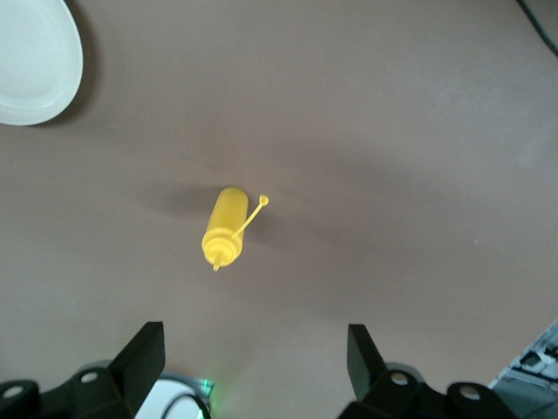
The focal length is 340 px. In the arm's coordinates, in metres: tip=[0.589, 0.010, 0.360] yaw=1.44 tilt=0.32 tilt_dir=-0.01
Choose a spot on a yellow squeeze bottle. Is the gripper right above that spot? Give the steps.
Yellow squeeze bottle: pixel (221, 242)
Going straight down, the gripper lands at: (260, 149)
Gap right in the picture: about -0.046 m
Gap up in the picture: about -0.068 m
Picture right, in the arm's axes = (cos(yaw), sin(yaw)) = (cos(1.44), sin(1.44)) = (0.130, 0.991)
Picture up, in the arm's axes = (-sin(yaw), cos(yaw)) = (-0.991, 0.130)
Move = gap right * picture right + gap up * picture up = -0.046 * (0.130, 0.991) + (-0.068) * (-0.991, 0.130) = (0.061, -0.054) m
Goal = tip + move = (0.589, 0.010) + (0.061, -0.054) = (0.650, -0.044) m
Length of the move = sqrt(0.061^2 + (-0.054)^2) = 0.081 m
Lined up (within 0.02 m)? 0.081 >= 0.02, so no
